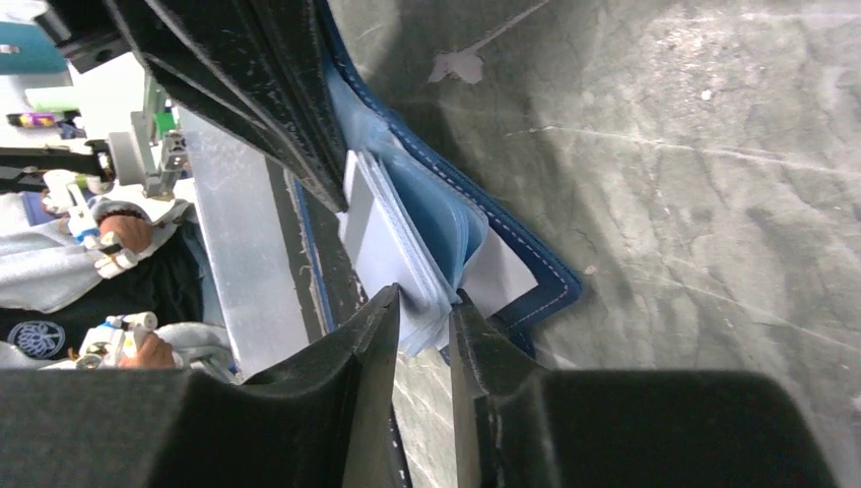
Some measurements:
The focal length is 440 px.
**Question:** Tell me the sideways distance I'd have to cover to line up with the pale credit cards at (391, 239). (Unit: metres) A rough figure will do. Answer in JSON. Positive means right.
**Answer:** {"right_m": -0.01}

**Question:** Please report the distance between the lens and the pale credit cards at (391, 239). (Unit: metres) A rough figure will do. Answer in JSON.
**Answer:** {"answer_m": 0.14}

